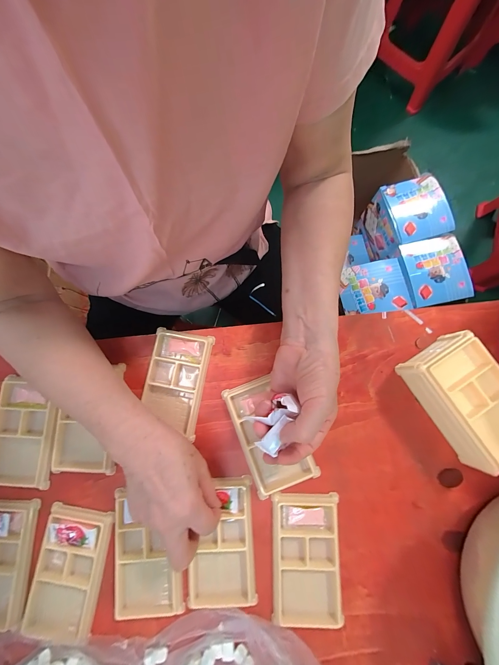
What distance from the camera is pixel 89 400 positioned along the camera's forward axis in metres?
0.26

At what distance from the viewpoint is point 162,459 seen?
0.841ft

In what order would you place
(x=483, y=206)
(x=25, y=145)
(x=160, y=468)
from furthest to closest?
1. (x=483, y=206)
2. (x=160, y=468)
3. (x=25, y=145)

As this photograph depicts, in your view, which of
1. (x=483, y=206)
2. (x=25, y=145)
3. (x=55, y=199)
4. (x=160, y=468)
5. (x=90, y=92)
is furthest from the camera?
(x=483, y=206)

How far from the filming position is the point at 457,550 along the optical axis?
308 mm

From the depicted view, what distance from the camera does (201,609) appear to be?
295mm

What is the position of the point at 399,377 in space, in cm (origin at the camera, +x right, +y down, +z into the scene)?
(19.9, 5.9, 34.3)

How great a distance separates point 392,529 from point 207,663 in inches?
9.83

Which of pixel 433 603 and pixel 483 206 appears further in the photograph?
pixel 483 206

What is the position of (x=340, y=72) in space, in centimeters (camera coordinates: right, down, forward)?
(7.1, -20.2, 20.1)

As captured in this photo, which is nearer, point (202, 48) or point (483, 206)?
point (202, 48)

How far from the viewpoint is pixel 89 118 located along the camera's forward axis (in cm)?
15.1

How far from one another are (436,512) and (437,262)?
22.33 inches

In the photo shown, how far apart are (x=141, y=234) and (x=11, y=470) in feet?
1.19

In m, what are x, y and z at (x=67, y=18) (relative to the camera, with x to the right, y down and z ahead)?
(-0.084, -0.145, 0.120)

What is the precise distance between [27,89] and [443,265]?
781 millimetres

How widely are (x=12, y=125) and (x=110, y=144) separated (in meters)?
0.06

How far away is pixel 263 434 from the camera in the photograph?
26.5cm

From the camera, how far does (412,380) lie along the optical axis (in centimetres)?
32.1

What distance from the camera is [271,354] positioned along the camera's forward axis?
351 mm

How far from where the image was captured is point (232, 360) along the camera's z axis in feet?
1.15

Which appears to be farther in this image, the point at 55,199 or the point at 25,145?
the point at 55,199

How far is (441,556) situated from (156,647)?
34.7 centimetres
